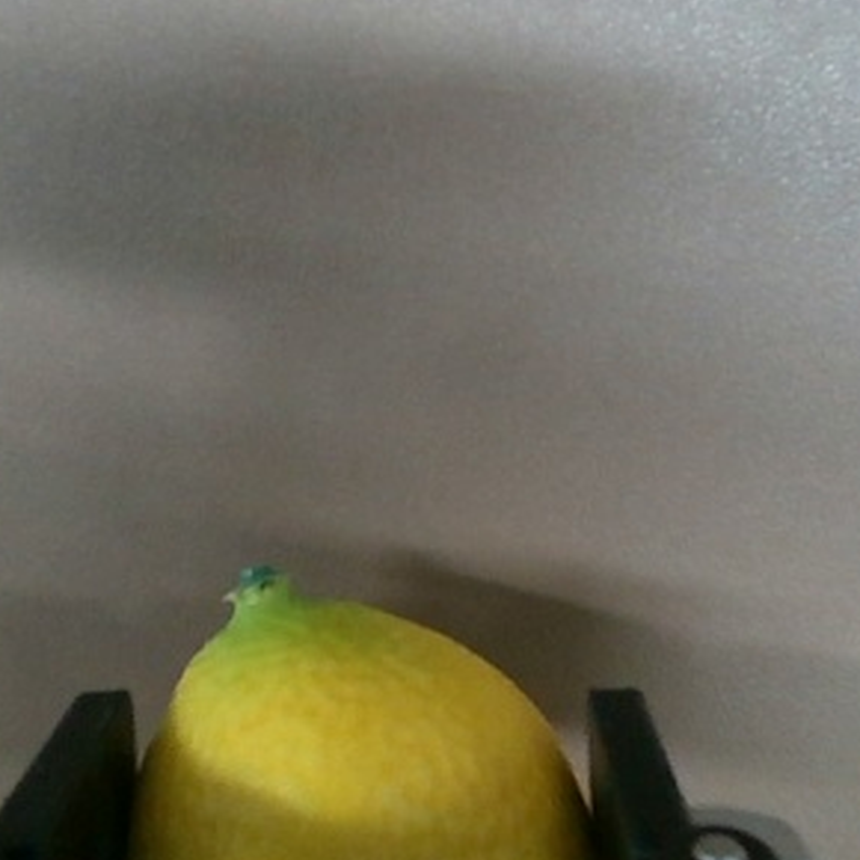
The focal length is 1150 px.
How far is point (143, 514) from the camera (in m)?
0.165
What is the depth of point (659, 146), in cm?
14.8
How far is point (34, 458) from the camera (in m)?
0.164
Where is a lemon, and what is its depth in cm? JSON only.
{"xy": [360, 852], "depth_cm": 12.9}
